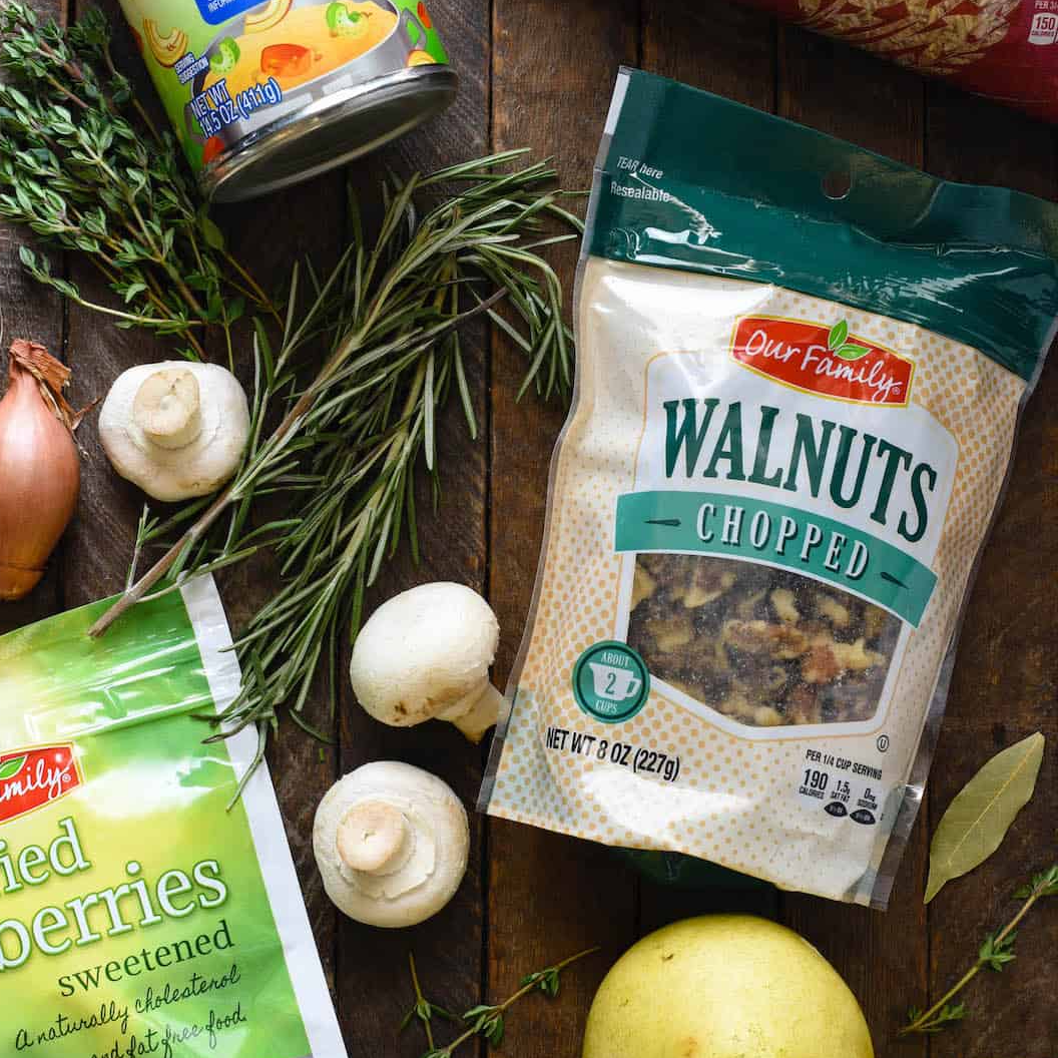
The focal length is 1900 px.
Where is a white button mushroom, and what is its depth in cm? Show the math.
Position in the image: (390, 844)
Edges: (386, 759), (395, 927)
Size in pixels = √((395 - 386)² + (927 - 759)²) = 168 px
Actual size ≈ 4.7 cm
Depth = focal length × actual size / size in pixels = 1900 × 4.7 / 168 = 53.2 cm
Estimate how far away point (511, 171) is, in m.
0.575
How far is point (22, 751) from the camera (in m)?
0.553
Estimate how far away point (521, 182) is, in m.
0.567
